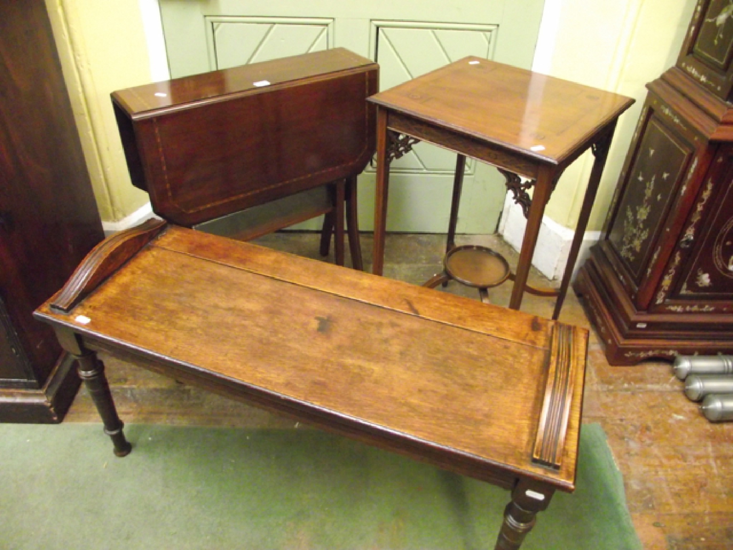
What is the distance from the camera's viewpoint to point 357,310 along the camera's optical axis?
1.41 meters

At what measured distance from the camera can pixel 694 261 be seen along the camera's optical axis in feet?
6.00

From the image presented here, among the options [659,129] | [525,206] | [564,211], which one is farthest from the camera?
[564,211]

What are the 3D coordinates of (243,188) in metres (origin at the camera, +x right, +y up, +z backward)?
(-0.39, 0.27, -1.77)

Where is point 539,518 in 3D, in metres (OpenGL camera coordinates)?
(0.49, -0.68, -1.57)

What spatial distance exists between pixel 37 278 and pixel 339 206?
1026 mm

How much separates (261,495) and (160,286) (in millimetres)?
667

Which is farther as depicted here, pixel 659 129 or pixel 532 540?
pixel 659 129

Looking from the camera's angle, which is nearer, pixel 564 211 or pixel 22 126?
pixel 22 126

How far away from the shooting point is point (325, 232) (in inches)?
95.6

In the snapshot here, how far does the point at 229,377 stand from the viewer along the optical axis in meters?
1.23

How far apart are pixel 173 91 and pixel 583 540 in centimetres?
171

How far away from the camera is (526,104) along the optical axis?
1597 mm

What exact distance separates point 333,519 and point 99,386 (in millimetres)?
743

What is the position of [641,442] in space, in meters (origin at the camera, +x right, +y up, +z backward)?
(0.88, -0.54, -1.80)

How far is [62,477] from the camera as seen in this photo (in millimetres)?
1647

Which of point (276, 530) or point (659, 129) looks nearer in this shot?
point (276, 530)

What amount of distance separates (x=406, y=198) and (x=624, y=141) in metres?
0.93

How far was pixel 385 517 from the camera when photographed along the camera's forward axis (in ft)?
5.15

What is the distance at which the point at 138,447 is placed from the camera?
174cm

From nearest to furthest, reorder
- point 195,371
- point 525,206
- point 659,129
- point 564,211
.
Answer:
point 195,371 → point 525,206 → point 659,129 → point 564,211

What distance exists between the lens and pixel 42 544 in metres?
1.48

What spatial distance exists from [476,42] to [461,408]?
1589 mm
